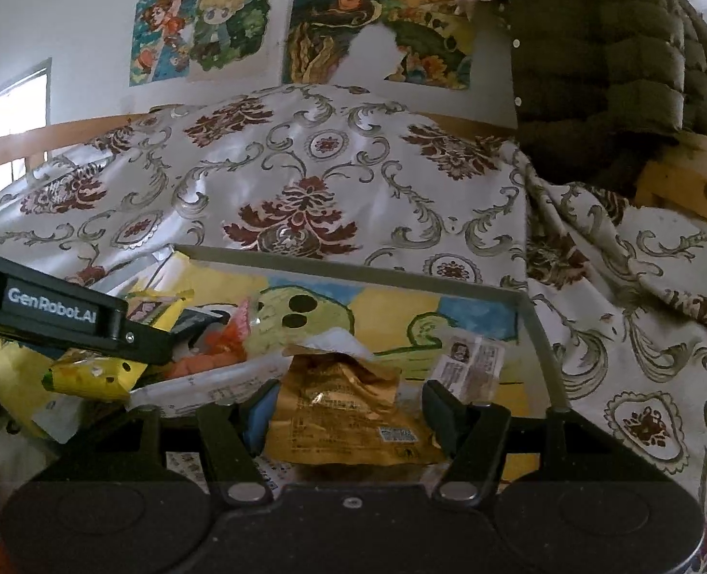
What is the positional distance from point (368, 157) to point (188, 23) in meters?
0.885

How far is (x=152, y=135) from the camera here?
0.543 meters

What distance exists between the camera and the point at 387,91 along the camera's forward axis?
900 millimetres

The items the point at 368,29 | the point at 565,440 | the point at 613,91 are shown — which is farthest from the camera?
the point at 368,29

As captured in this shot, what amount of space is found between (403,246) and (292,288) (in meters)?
0.159

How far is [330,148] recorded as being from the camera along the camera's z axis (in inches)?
20.61

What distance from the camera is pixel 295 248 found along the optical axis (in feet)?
1.403

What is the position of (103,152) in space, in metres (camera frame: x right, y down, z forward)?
(-0.504, -0.279, 0.563)

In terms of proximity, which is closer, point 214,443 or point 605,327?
point 214,443

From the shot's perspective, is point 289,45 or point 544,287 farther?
point 289,45

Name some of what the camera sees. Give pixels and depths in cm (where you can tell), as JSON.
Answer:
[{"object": "tray floor", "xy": [512, 372], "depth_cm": 22.9}, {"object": "orange snack", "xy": [224, 345], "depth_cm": 20.6}, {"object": "orange-gold snack packet", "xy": [349, 402], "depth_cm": 13.2}, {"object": "small clear-wrapped snack", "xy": [474, 359]}]

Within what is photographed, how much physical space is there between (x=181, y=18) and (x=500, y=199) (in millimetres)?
1100

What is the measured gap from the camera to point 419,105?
910 millimetres

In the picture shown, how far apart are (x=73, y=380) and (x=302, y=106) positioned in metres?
0.582

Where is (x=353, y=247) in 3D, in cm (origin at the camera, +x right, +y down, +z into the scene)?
(0.0, -4.7, 42.7)

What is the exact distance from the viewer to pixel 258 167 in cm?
48.7

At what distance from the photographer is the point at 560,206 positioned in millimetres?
462

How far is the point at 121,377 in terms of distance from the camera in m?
0.139
